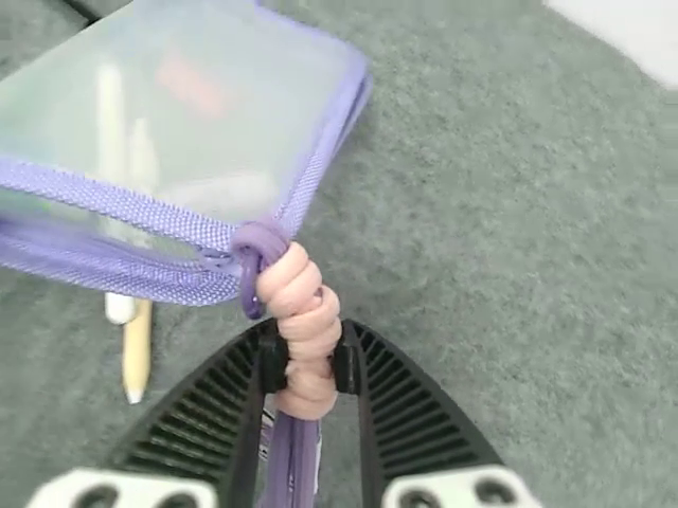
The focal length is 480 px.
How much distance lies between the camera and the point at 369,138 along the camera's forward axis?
33.2 cm

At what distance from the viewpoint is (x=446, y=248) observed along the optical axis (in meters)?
0.323

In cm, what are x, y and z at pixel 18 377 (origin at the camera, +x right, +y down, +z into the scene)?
(-14.2, 5.3, 20.4)

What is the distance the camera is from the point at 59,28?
0.888ft

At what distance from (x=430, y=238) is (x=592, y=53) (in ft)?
1.038

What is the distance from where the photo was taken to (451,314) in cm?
30.5

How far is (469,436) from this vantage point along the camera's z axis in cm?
8.9

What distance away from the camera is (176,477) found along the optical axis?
0.077m

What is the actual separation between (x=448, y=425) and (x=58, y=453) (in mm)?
185

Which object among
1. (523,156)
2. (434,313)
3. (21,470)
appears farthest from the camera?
(523,156)

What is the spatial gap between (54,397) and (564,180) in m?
0.380

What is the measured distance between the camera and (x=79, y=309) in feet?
0.733

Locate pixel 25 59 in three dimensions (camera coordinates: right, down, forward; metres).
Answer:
(-0.175, -0.105, 0.257)

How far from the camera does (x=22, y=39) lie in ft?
0.852

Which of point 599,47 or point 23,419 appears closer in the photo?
point 23,419

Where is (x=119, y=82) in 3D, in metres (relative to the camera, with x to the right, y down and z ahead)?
(-0.122, -0.091, 0.254)

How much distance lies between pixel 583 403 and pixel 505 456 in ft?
0.249

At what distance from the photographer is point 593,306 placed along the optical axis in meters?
0.357

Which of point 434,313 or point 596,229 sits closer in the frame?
point 434,313

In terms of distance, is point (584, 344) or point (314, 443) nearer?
point (314, 443)

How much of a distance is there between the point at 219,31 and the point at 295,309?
9.78 inches

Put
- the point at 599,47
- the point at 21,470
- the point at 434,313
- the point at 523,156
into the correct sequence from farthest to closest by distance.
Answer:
the point at 599,47, the point at 523,156, the point at 434,313, the point at 21,470

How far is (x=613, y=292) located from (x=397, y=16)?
0.279 m
